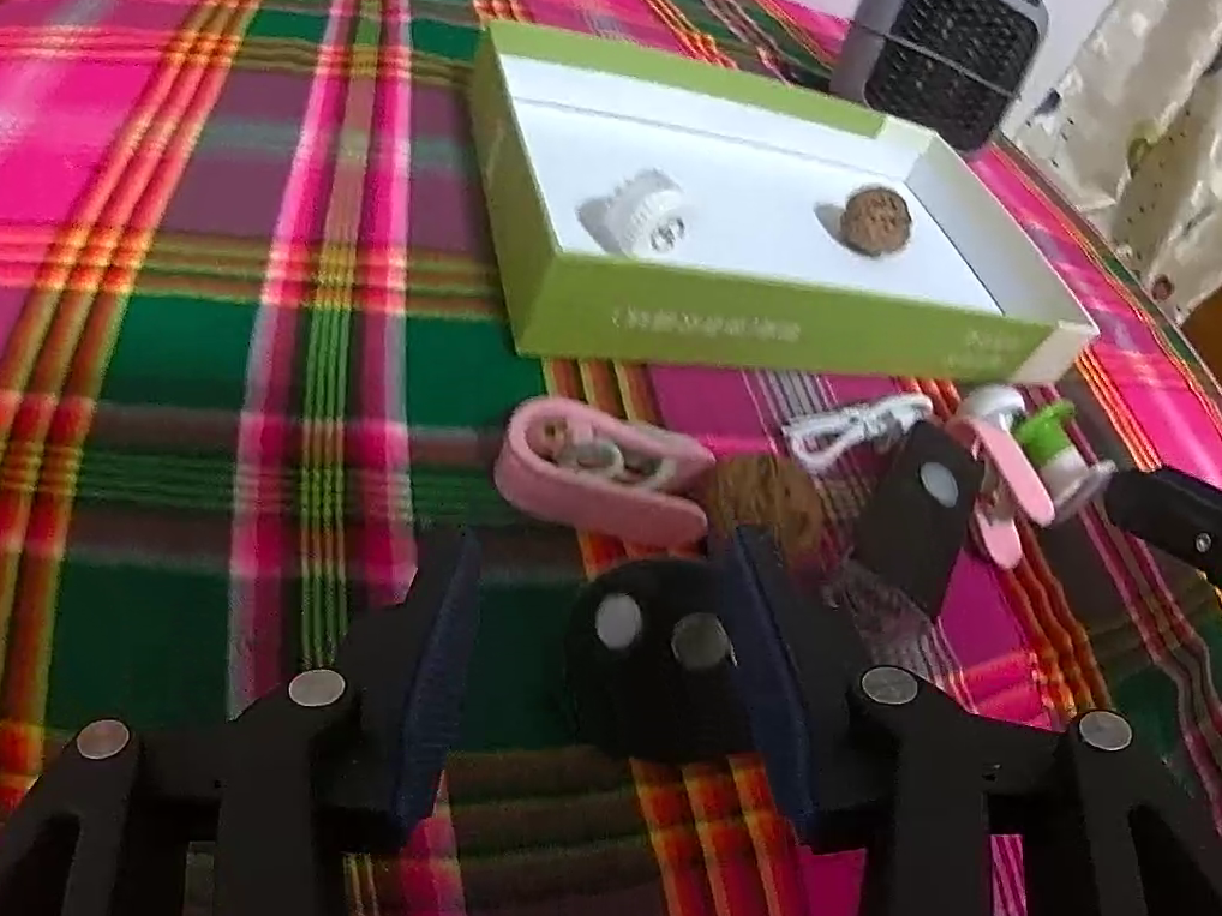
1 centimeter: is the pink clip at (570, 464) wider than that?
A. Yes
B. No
A. Yes
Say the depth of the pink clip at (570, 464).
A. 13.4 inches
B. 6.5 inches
B. 6.5 inches
